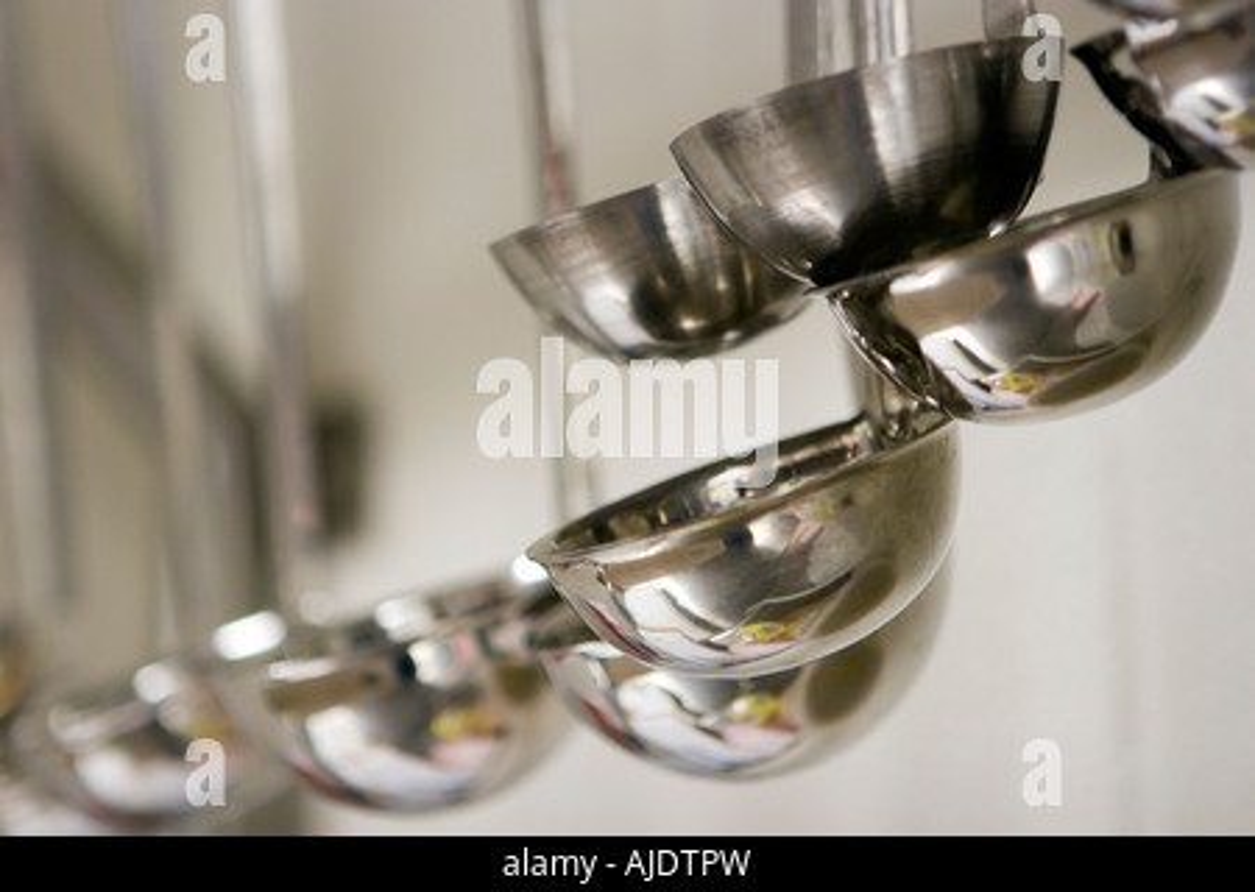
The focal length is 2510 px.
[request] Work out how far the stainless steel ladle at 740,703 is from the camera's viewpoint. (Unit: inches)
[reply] 23.5 inches.
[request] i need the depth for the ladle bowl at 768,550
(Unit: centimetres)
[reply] 50.8 centimetres.
